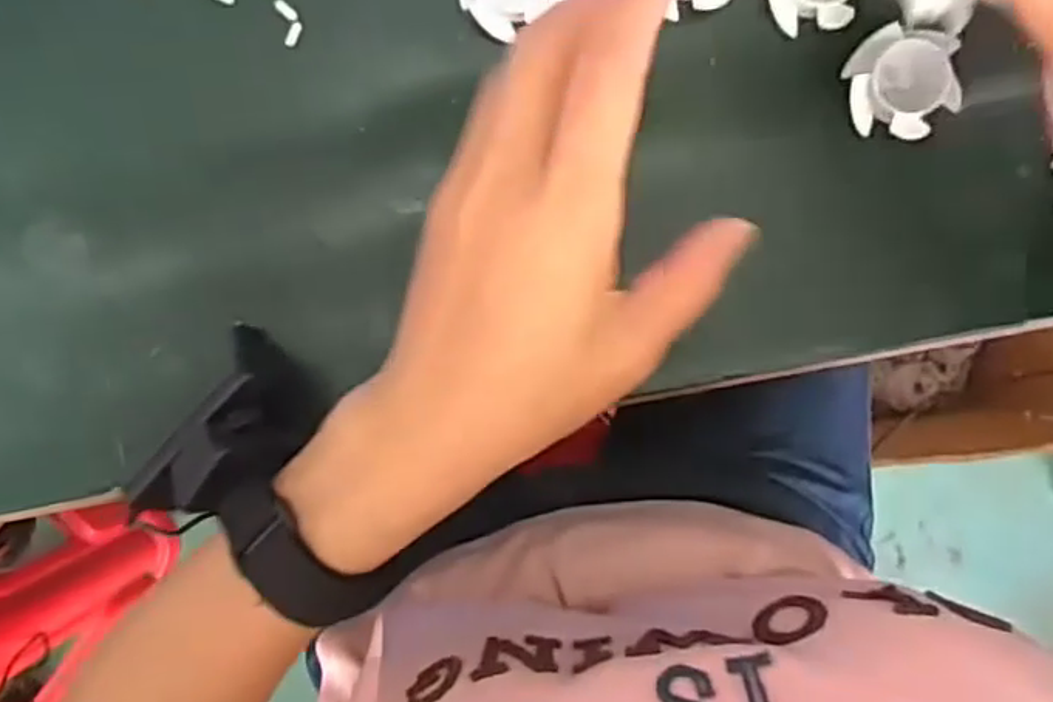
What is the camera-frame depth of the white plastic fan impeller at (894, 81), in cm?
32.5
